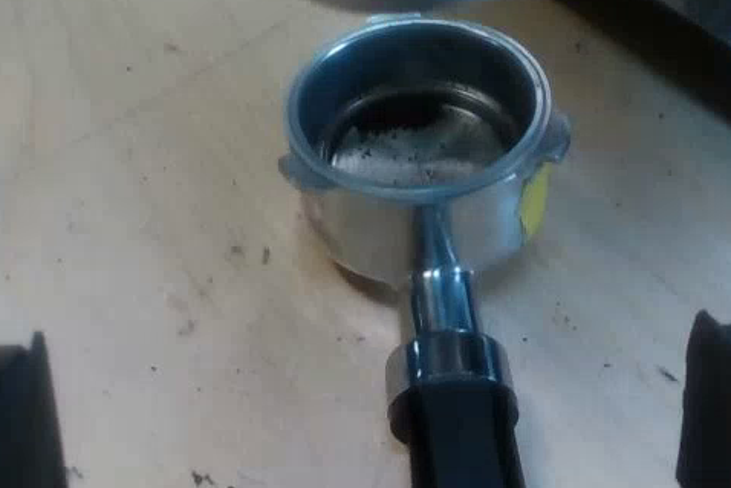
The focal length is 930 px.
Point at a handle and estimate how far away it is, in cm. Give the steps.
Position in the image: (456, 422)
Endpoints: (412, 484), (520, 467)
Apparent span = √((520 - 412)² + (484 - 467)²) = 109 px
Physical span ≈ 2.0 cm
Distance from the camera = focal length · physical span / apparent span = 930 · 2.0 / 109 = 17.1 cm
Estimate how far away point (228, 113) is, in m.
0.256
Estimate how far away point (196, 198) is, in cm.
23.7
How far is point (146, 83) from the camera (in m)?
0.261
